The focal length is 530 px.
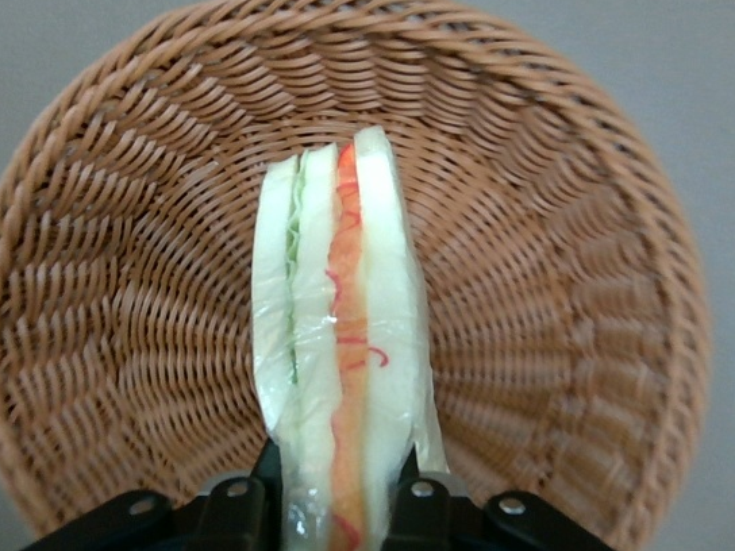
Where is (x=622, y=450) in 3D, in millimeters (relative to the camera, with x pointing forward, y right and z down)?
(218, 109, 75)

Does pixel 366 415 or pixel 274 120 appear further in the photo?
pixel 274 120

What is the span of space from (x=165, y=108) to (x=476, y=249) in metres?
0.142

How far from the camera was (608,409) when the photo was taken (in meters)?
0.226

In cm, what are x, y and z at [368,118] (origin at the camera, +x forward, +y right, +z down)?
(22.9, 0.1, -6.8)

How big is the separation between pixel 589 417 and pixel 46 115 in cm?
25.3

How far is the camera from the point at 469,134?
0.732 feet

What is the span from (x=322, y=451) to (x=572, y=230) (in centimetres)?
14.5

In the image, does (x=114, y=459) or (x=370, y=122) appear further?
(x=114, y=459)

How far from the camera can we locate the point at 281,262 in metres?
0.168

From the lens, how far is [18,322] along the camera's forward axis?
21.8cm

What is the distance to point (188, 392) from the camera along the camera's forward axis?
0.836 feet

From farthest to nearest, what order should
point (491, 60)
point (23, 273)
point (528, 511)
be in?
point (23, 273) → point (491, 60) → point (528, 511)

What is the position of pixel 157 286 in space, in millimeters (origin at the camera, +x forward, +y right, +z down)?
(248, -98, 5)

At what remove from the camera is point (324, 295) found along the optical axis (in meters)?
0.161

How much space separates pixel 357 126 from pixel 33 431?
19.1 centimetres

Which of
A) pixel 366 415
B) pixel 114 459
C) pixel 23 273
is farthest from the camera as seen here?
pixel 114 459

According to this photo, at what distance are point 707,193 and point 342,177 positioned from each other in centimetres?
18.1

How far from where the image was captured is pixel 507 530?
0.101 metres

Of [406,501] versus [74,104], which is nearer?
[406,501]

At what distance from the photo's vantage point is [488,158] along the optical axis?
0.231 metres

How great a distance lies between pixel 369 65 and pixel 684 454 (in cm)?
19.6

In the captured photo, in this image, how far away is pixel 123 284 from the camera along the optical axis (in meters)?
0.249
